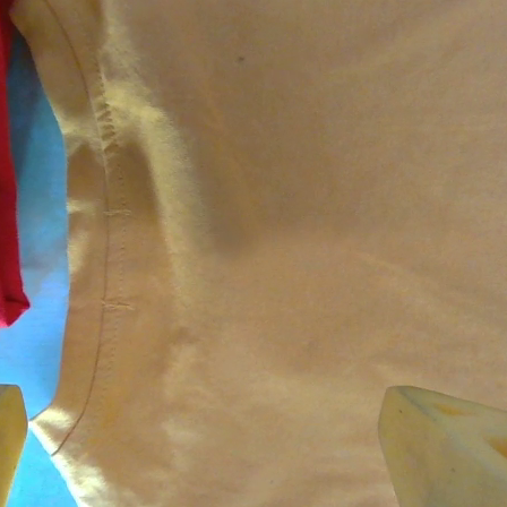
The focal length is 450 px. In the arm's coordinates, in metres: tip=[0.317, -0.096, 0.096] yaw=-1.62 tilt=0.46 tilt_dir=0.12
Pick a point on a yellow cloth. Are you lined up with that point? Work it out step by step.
Yellow cloth: at (312, 156)
Going straight down, the gripper lands at: (219, 305)
Offset right in the picture ≈ 0.034 m
Offset up in the picture ≈ 0.058 m
Picture right, in the arm's axes = (cos(yaw), sin(yaw)) = (cos(-1.62), sin(-1.62)) = (-0.049, -0.999)
Picture up, in the arm's axes = (-sin(yaw), cos(yaw)) = (0.999, -0.049)
Move = offset right · picture right + offset up · picture up = 0.034 · (-0.049, -0.999) + 0.058 · (0.999, -0.049) = (0.056, -0.037) m
Goal = tip + move = (0.317, -0.096) + (0.056, -0.037) = (0.373, -0.133) m
Distance to move = √(0.056² + (-0.037)²) = 0.067 m
Lined up (within 0.02 m)? 0.067 ≥ 0.02, so no
